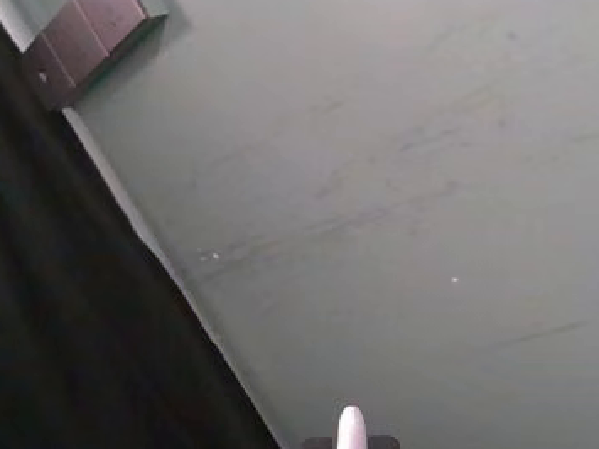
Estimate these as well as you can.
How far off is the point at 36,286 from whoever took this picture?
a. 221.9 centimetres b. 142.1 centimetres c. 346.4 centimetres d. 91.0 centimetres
d. 91.0 centimetres
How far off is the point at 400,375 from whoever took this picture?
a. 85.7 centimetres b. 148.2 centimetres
a. 85.7 centimetres
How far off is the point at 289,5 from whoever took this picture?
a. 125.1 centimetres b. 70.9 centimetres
b. 70.9 centimetres
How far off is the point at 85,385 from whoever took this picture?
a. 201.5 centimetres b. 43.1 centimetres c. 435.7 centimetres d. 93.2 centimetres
d. 93.2 centimetres
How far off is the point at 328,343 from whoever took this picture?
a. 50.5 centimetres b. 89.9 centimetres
b. 89.9 centimetres
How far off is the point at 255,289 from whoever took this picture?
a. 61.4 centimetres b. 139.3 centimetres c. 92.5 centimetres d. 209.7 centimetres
c. 92.5 centimetres
